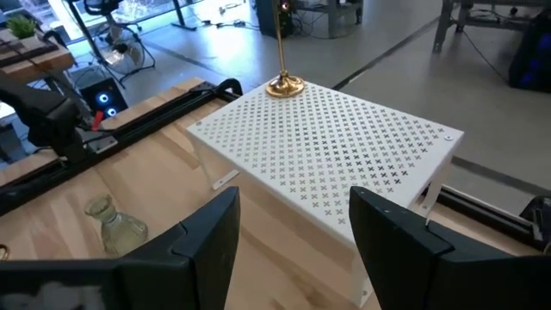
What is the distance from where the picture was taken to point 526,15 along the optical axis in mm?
2268

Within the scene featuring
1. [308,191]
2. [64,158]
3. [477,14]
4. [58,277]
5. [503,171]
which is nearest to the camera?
[58,277]

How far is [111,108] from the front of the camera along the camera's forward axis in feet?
6.830

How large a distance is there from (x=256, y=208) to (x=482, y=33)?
348.3 centimetres

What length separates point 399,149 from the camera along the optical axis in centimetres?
33.7

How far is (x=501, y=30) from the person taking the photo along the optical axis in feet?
9.314

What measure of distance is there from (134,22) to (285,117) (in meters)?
4.601

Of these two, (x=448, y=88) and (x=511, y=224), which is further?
(x=448, y=88)

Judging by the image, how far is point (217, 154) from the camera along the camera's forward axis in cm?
38.8

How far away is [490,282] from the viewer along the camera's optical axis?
45mm

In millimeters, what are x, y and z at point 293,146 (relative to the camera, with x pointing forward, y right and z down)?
(368, 25, -7)

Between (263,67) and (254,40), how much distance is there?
2.714ft

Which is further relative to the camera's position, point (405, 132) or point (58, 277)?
point (405, 132)

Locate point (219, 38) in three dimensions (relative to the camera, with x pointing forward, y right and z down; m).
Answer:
(3.765, -0.731, -1.536)

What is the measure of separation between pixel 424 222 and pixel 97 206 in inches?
17.48

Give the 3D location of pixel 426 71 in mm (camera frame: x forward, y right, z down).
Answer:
(2449, 1347, -715)

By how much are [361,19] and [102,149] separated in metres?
3.682

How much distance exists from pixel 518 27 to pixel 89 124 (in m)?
3.056

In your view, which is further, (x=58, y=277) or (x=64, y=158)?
(x=64, y=158)

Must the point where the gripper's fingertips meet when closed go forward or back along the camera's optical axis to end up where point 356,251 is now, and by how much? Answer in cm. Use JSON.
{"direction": "forward", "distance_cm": 14.6}

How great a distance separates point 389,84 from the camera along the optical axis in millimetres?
2346

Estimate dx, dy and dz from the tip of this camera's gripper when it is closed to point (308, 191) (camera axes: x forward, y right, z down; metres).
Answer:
(0.197, 0.027, 0.025)

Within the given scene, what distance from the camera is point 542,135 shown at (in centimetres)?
167.4

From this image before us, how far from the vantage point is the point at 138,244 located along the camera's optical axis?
443mm

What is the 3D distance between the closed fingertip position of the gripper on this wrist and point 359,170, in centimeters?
22.9

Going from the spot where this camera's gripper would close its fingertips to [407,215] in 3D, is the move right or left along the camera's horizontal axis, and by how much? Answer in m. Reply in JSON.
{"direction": "right", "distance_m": 0.027}

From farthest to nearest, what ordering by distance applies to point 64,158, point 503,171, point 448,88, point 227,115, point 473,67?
1. point 473,67
2. point 448,88
3. point 503,171
4. point 64,158
5. point 227,115
